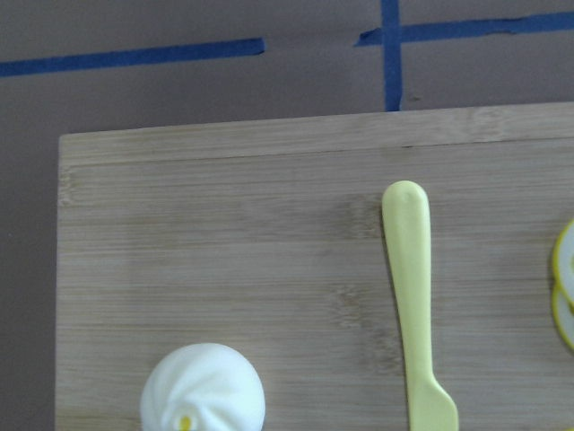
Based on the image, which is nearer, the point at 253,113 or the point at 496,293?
the point at 496,293

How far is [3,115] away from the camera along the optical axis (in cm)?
25.1

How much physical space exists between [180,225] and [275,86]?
93 millimetres

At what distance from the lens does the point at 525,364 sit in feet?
0.62

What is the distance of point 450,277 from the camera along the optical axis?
19.8 centimetres

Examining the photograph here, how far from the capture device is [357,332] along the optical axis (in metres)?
0.21

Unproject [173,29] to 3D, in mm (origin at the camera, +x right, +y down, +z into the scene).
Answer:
(-67, -107, 241)

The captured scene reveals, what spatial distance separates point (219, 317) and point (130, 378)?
6.0 cm

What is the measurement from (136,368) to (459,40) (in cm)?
24.5

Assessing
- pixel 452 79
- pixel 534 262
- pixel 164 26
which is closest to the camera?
pixel 534 262

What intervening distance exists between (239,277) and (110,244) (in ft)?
0.25

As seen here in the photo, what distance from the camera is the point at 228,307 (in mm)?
219

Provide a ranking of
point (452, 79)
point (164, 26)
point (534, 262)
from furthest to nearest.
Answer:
1. point (164, 26)
2. point (452, 79)
3. point (534, 262)

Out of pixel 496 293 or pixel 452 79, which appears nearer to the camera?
pixel 496 293

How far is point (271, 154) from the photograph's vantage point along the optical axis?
0.22 m

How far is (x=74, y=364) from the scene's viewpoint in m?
0.23

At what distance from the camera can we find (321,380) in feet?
0.68

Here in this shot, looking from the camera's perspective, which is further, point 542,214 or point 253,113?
point 253,113

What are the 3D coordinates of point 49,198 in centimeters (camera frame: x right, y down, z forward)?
(-14.0, -0.9, 24.3)

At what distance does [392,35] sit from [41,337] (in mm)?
259

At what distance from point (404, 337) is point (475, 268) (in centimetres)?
4.7

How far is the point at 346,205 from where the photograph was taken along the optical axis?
213 mm

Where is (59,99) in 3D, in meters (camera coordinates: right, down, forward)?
(-0.136, -0.068, 0.247)
